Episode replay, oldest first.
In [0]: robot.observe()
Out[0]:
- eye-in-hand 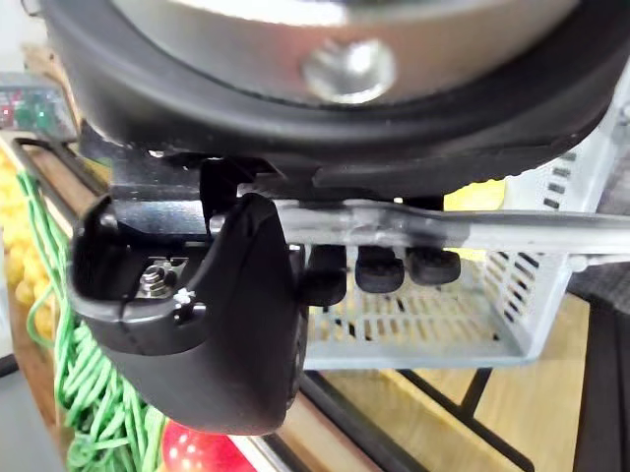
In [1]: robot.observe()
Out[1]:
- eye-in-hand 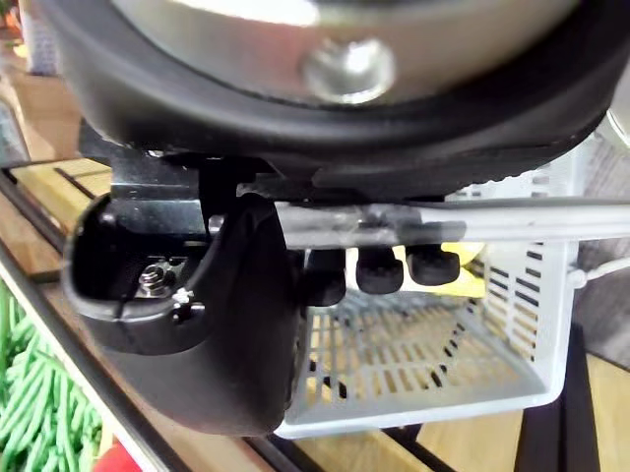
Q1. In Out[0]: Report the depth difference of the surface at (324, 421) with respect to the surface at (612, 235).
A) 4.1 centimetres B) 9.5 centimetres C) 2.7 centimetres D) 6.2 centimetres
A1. B

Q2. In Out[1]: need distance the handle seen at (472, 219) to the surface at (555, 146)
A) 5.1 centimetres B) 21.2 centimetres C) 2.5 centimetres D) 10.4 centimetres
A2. A

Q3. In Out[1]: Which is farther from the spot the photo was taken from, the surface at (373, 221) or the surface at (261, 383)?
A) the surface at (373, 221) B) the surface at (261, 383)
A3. A

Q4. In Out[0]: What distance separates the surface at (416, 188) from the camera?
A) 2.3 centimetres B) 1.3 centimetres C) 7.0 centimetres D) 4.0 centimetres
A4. C

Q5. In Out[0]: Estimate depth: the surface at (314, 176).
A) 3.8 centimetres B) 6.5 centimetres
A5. B

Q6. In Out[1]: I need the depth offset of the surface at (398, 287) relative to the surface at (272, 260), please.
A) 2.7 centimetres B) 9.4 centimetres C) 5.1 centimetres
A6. C

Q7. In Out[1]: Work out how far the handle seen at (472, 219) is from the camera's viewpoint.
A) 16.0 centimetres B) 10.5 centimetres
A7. B

